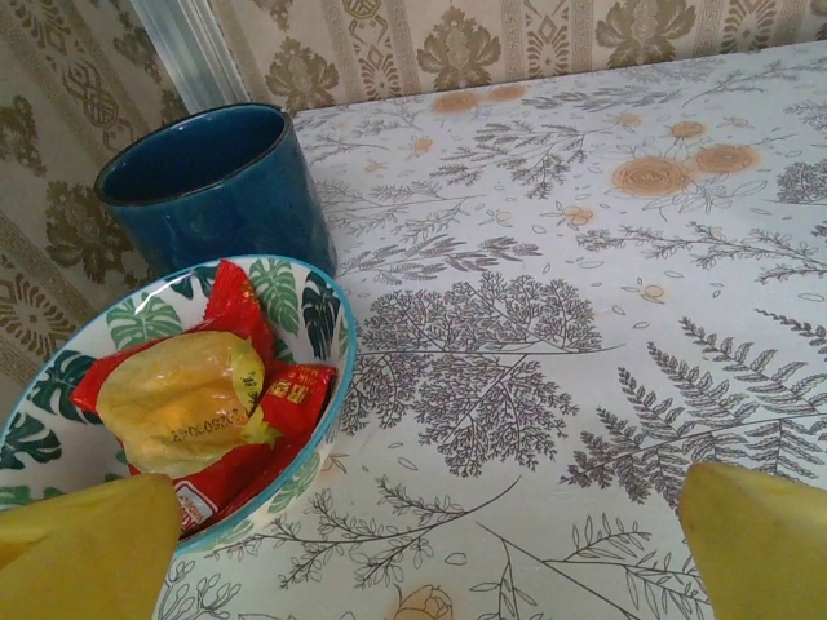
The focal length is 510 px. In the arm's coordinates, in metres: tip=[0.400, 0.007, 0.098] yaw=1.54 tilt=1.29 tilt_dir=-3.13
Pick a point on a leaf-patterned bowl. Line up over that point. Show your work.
Leaf-patterned bowl: at (323, 304)
Going straight down, the gripper lands: below the picture
Gap right in the picture: about -0.042 m
Gap up in the picture: about 0.096 m
Picture right, in the arm's axes = (cos(yaw), sin(yaw)) = (cos(1.54), sin(1.54)) = (0.031, 1.000)
Picture up, in the arm's axes = (-sin(yaw), cos(yaw)) = (-1.000, 0.031)
Move = gap right * picture right + gap up * picture up = -0.042 * (0.031, 1.000) + 0.096 * (-1.000, 0.031) = (-0.097, -0.039) m
Target = tip + move = (0.400, 0.007) + (-0.097, -0.039) = (0.303, -0.032) m
Distance to move = sqrt((-0.097)^2 + (-0.039)^2) = 0.105 m
Lined up before moving (within 0.02 m)? 0.105 >= 0.02, so no
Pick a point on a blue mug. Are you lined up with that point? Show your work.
Blue mug: at (213, 187)
Going straight down, the gripper lands: below the picture
Gap right in the picture: about -0.078 m
Gap up in the picture: about 0.128 m
Picture right, in the arm's axes = (cos(yaw), sin(yaw)) = (cos(1.54), sin(1.54)) = (0.031, 1.000)
Picture up, in the arm's axes = (-sin(yaw), cos(yaw)) = (-1.000, 0.031)
Move = gap right * picture right + gap up * picture up = -0.078 * (0.031, 1.000) + 0.128 * (-1.000, 0.031) = (-0.130, -0.074) m
Target = tip + move = (0.400, 0.007) + (-0.130, -0.074) = (0.270, -0.067) m
Distance to move = sqrt((-0.130)^2 + (-0.074)^2) = 0.150 m
Lined up (within 0.02 m)? 0.150 >= 0.02, so no
